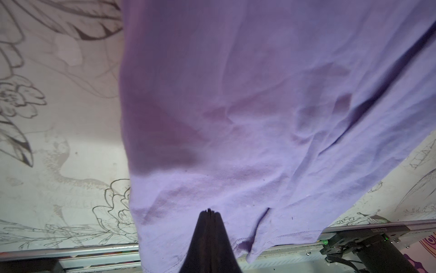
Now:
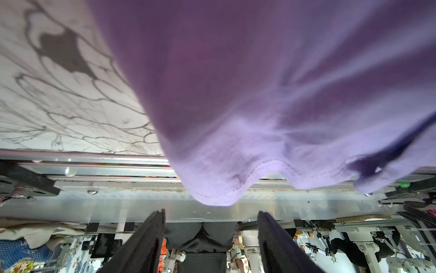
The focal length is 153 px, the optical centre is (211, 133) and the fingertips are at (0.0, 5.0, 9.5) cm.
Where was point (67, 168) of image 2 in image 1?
[86, 260]
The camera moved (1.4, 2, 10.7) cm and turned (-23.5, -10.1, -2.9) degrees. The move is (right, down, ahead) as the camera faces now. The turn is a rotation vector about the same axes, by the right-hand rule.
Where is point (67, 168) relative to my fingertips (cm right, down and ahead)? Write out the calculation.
In image 1: (86, 260)
Lens distortion: small
Corrected for the turn = (86, 260) rotated by (23.5, 10.1, 2.9) degrees = (140, 167)
Parallax in x = 140 - 67 = 73 px
Pixels from centre = 140 - 211 = -71 px
Depth = (focal length * move right - pixels from centre * move ahead) / parallax = (153 * 1.4 - (-71) * 10.7) / 73 = (214.2 - (-759.7)) / 73 = 973.9 / 73 = 13.3 cm
Right of the camera ≈ -12.5 cm
Down from the camera ≈ 2.8 cm
From the fingertips = (right, down, depth) - fingertips = (-12.5, 2.8, 13.3) - (0.0, 5.0, 9.5) = (-12.5, -2.2, 3.8) cm
Is that point where the fingertips would close? no
